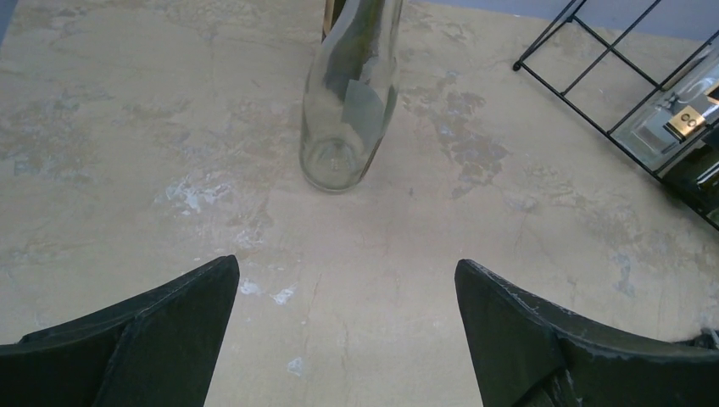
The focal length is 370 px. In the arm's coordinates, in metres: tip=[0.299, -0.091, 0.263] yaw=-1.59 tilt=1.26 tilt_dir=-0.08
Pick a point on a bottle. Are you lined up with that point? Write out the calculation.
Bottle: at (350, 86)
Spot straight below the gripper: (308, 325)
Gap right in the picture ~ 0.010 m
Gap up in the picture ~ 0.156 m
Picture right, in the arm's axes = (cos(yaw), sin(yaw)) = (cos(-1.59), sin(-1.59)) = (-0.019, -1.000)
Picture up, in the arm's axes = (-sin(yaw), cos(yaw)) = (1.000, -0.019)
Move = gap right * picture right + gap up * picture up = 0.010 * (-0.019, -1.000) + 0.156 * (1.000, -0.019) = (0.156, -0.013) m
Goal = tip + move = (0.299, -0.091) + (0.156, -0.013) = (0.455, -0.104) m
Length of the move = sqrt(0.156**2 + (-0.013)**2) = 0.157 m
Lined up (within 0.02 m)? 0.157 >= 0.02, so no
